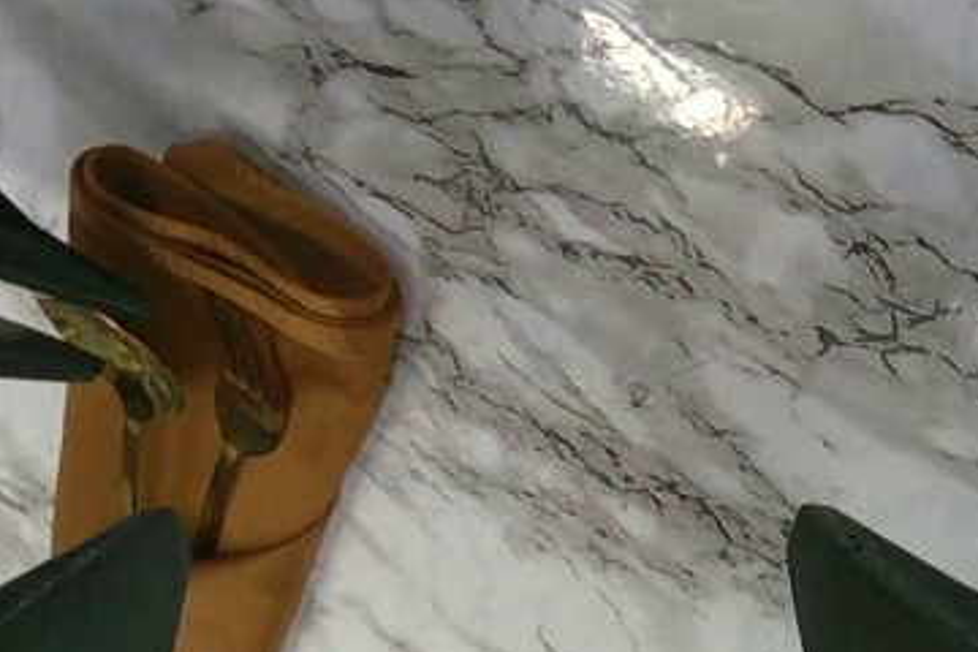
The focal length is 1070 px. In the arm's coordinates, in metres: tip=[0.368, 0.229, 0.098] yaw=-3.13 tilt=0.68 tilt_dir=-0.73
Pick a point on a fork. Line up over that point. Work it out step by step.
Fork: at (251, 384)
Going straight down, the gripper lands at: (700, 343)
Offset right in the image ~ -0.110 m
Offset up in the image ~ -0.028 m
Image right, in the arm's axes = (cos(yaw), sin(yaw)) = (cos(-3.13), sin(-3.13)) = (-1.000, -0.012)
Image up, in the arm's axes = (-sin(yaw), cos(yaw)) = (0.012, -1.000)
Move = offset right * image right + offset up * image up = -0.110 * (-1.000, -0.012) + (-0.028) * (0.012, -1.000) = (0.110, 0.029) m
Goal = tip + move = (0.368, 0.229) + (0.110, 0.029) = (0.478, 0.258) m
Distance to move = sqrt(0.110**2 + 0.029**2) = 0.114 m
Lined up already (within 0.02 m)? 0.114 >= 0.02, so no
